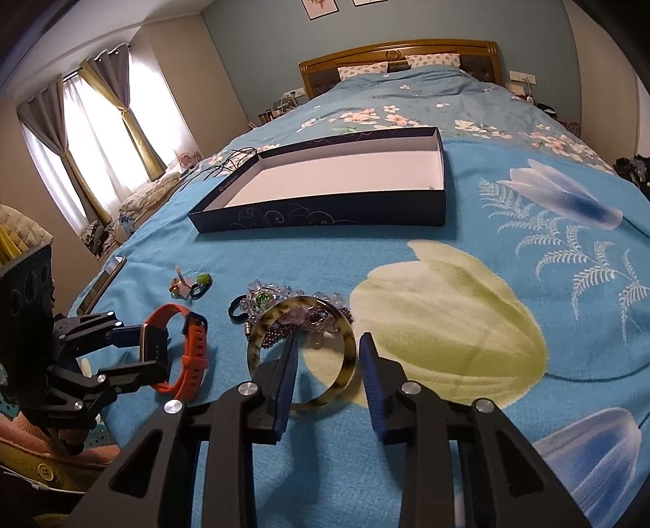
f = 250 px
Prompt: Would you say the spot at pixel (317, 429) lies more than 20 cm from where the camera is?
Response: no

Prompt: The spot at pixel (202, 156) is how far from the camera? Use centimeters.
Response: about 209.1 cm

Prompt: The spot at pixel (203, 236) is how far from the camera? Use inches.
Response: about 11.3 in

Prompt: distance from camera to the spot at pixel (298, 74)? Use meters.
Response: about 1.832 m

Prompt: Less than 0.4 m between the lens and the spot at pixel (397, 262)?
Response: yes

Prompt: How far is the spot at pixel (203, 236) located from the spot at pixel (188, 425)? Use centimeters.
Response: about 27.2 cm

